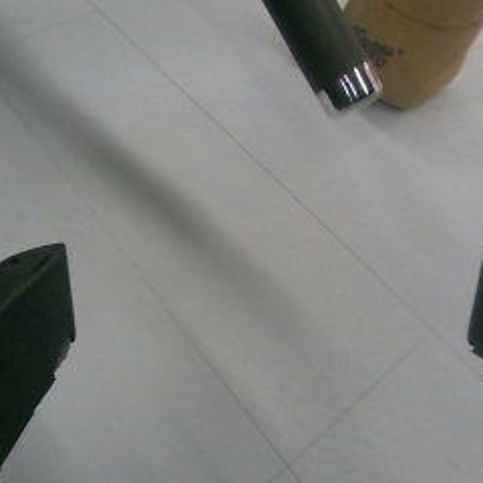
Along the viewing direction, how far away is the shiny metal end cap? No need to be exact.
Approximately 5 inches.

distance from camera to the tan cup? No need to be exact.
It's about 9 inches away.

